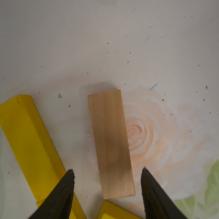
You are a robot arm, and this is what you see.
Input: Estimate how much forward motion is left before the fingertips draw level with the tan block located at 111,142.
Output: 2.0 cm
Input: According to the camera on the gripper, do we move up or down to point at the tan block located at 111,142?
Output: up
Input: In the left-right direction, how far is the tan block located at 111,142 from the fingers?
Output: right 0.2 cm
